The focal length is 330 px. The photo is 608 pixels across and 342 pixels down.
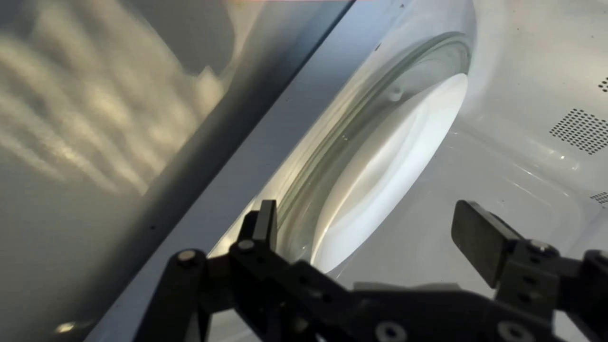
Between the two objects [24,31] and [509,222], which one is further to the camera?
[509,222]

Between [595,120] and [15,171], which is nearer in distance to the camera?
[15,171]

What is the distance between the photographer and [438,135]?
11.70 inches

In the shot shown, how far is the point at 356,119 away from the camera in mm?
185

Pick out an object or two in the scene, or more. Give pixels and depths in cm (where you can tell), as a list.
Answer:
- white dish (394, 173): 31.2 cm
- glass turntable (349, 137)

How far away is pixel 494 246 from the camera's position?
0.416 feet

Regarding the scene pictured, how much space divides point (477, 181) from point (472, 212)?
0.271 metres

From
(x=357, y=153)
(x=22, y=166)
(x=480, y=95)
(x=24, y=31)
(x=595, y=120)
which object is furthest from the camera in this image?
(x=480, y=95)

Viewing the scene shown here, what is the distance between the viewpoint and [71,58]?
0.349 ft

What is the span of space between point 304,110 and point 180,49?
0.065 metres

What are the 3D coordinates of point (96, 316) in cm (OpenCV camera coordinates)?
(-12.1, 8.8, 19.5)

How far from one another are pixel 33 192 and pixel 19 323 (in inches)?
3.11

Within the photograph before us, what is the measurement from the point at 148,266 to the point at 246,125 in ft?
0.309

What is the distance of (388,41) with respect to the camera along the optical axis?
0.170 metres

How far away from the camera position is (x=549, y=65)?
0.238 metres

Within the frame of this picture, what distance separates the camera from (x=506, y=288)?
88 mm

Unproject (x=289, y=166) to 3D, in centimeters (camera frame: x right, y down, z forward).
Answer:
(-0.5, -0.2, 17.0)

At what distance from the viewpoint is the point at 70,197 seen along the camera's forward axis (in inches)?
5.34
